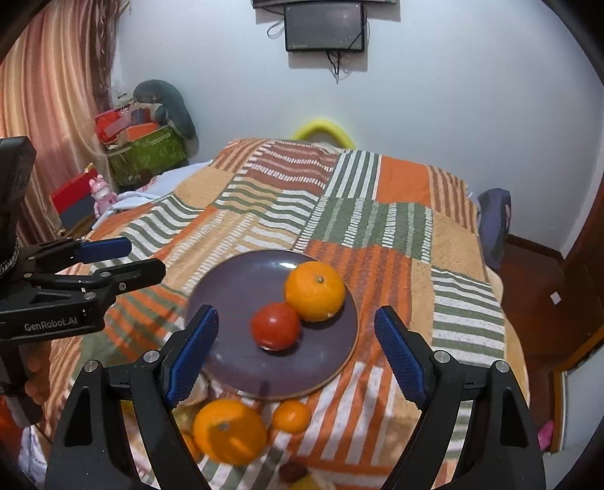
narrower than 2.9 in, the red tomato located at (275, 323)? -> yes
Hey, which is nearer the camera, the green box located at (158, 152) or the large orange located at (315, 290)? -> the large orange
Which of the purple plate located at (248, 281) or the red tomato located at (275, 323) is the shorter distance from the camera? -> the red tomato
